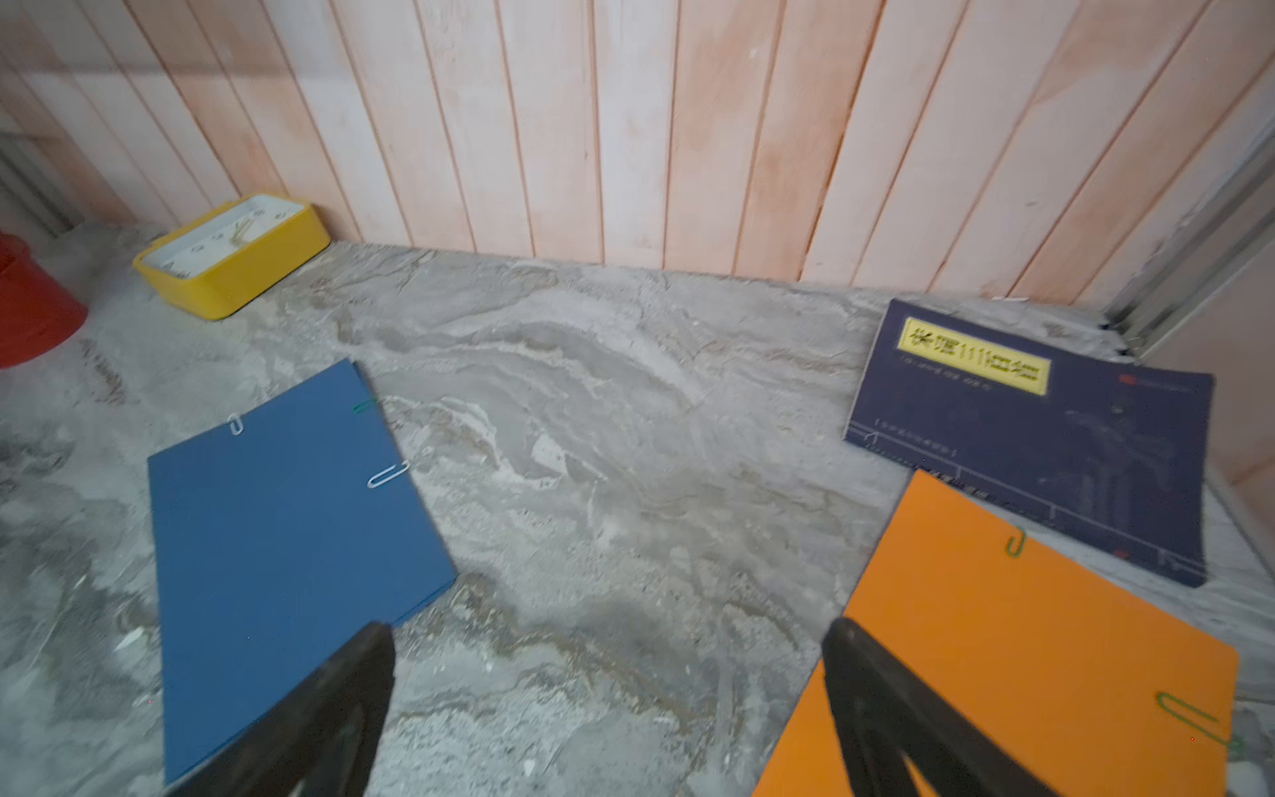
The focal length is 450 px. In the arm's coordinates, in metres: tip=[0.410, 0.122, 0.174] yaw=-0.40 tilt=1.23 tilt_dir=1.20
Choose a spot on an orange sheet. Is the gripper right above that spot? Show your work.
Orange sheet: at (1051, 657)
Going straight down, the gripper lands at: (633, 758)
Error right in the picture ~ 0.214 m
Error up in the picture ~ 0.040 m
Picture right, in the arm's axes = (cos(yaw), sin(yaw)) = (cos(-0.40), sin(-0.40)) = (0.921, -0.389)
Picture up, in the arm's axes = (-sin(yaw), cos(yaw)) = (0.389, 0.921)
Move = error right * picture right + error up * picture up = 0.214 * (0.921, -0.389) + 0.040 * (0.389, 0.921) = (0.213, -0.046) m
New position = tip + move = (0.410, 0.122) + (0.213, -0.046) = (0.623, 0.076) m
Length of the move = sqrt(0.213**2 + (-0.046)**2) = 0.218 m
Lined up (within 0.02 m)? 0.218 >= 0.02, so no
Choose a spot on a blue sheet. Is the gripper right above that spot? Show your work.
Blue sheet: at (294, 554)
Going straight down, the gripper lands at: (633, 758)
Error right in the picture ~ -0.216 m
Error up in the picture ~ 0.095 m
Picture right, in the arm's axes = (cos(yaw), sin(yaw)) = (cos(-0.40), sin(-0.40)) = (0.921, -0.389)
Picture up, in the arm's axes = (-sin(yaw), cos(yaw)) = (0.389, 0.921)
Move = error right * picture right + error up * picture up = -0.216 * (0.921, -0.389) + 0.095 * (0.389, 0.921) = (-0.162, 0.172) m
New position = tip + move = (0.410, 0.122) + (-0.162, 0.172) = (0.248, 0.294) m
Length of the move = sqrt((-0.162)**2 + 0.172**2) = 0.236 m
Lined up (within 0.02 m)? 0.236 >= 0.02, so no
